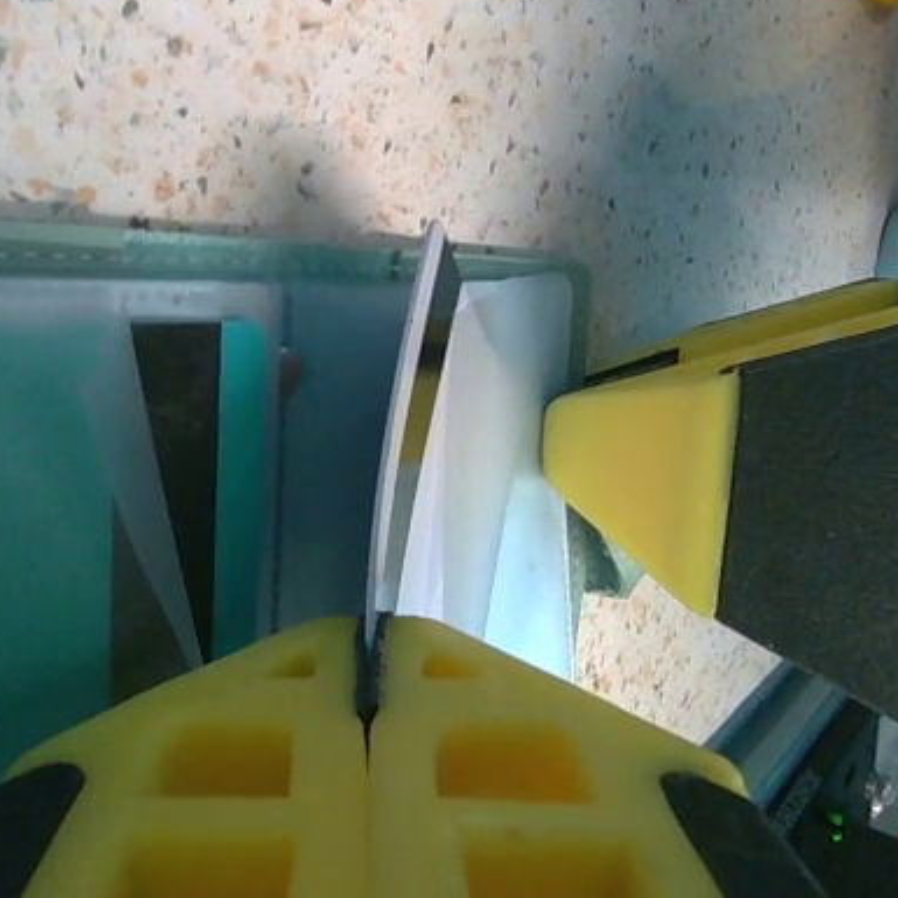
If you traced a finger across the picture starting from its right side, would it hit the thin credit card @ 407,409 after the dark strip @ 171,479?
no
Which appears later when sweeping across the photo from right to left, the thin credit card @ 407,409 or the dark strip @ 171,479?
the dark strip
